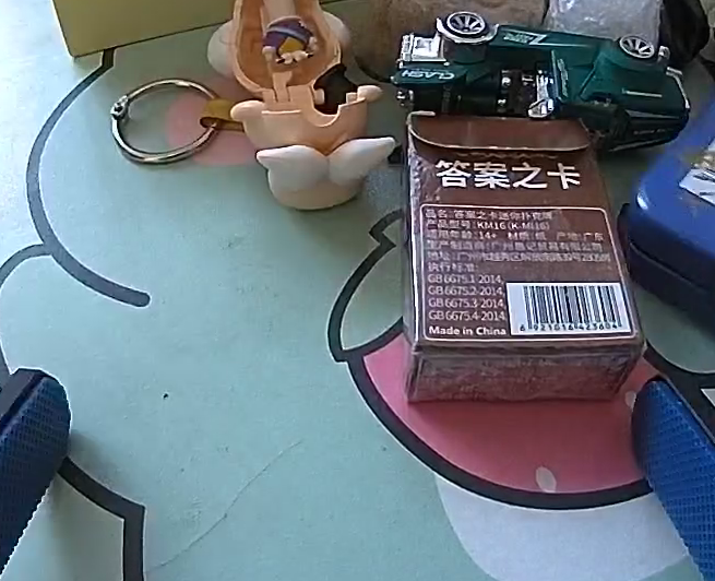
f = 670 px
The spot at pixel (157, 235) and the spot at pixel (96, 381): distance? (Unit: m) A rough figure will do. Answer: 0.04
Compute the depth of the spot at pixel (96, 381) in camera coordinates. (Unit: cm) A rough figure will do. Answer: 12
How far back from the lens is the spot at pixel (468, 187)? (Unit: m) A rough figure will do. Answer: 0.12
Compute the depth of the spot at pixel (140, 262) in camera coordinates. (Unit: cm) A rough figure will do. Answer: 14
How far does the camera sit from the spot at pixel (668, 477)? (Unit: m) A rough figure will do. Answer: 0.10
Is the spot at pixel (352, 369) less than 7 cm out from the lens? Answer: no
